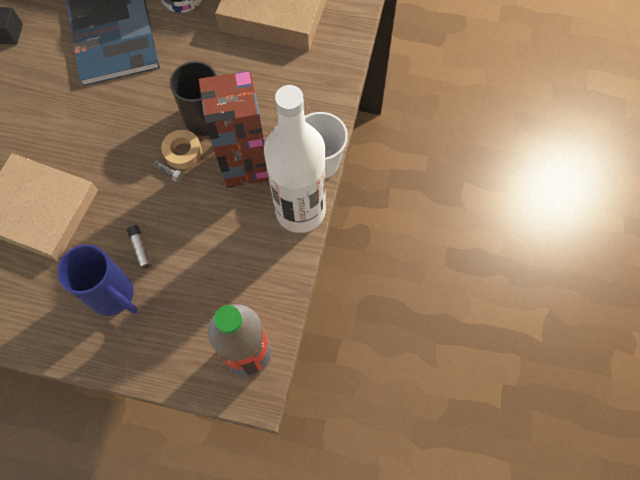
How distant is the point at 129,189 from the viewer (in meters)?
1.003

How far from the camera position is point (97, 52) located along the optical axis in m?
1.077

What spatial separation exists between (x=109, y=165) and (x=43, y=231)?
0.475ft

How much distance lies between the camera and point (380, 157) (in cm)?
171.4

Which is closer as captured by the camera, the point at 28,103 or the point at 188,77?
the point at 188,77

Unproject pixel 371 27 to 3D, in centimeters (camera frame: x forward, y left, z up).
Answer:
(110.7, -8.7, 35.9)

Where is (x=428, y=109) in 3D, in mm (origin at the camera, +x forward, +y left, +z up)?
(1764, -293, 352)

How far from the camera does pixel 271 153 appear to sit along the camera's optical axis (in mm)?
793

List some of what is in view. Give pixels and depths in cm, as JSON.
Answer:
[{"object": "box", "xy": [234, 127], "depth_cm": 84.7}]

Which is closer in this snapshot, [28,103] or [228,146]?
[228,146]

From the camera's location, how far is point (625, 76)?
179.4 cm

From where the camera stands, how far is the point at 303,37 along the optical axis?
106.1cm

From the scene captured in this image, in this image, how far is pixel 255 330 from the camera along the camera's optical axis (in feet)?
2.521

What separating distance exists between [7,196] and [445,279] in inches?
39.42

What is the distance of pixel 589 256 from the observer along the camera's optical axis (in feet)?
5.275

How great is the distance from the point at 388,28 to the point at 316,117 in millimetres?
578

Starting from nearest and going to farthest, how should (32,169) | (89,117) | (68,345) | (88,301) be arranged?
1. (88,301)
2. (68,345)
3. (32,169)
4. (89,117)

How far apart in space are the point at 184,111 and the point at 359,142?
0.815 meters
